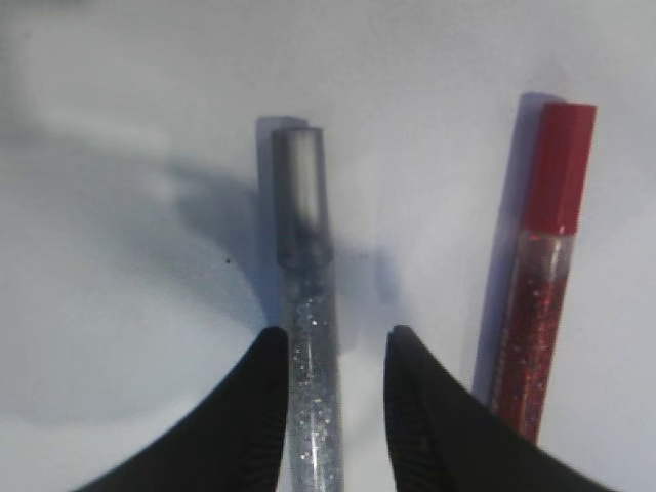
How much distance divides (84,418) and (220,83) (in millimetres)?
92

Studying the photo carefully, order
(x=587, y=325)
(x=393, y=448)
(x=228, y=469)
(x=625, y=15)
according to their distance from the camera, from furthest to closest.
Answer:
1. (x=587, y=325)
2. (x=625, y=15)
3. (x=393, y=448)
4. (x=228, y=469)

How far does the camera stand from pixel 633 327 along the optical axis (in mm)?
154

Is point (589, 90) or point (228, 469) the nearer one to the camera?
point (228, 469)

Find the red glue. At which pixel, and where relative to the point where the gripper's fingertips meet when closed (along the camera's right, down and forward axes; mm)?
(538, 288), offset (53, -16, 13)

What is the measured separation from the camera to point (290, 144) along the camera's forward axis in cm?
11.7

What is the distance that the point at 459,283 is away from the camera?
14.1cm

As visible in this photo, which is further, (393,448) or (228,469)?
(393,448)

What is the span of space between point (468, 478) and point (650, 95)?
0.121 meters

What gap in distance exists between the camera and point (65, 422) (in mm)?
131

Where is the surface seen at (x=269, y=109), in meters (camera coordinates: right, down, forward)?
(-0.014, -0.029, 0.121)

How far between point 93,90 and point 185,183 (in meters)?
0.028

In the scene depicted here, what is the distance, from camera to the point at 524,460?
2.70 inches

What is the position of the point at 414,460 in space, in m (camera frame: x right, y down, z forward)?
(0.015, 0.041, 0.090)

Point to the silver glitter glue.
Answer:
(309, 309)

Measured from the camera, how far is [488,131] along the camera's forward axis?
0.131m

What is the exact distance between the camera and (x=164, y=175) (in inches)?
4.74

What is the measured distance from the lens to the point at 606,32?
0.130m
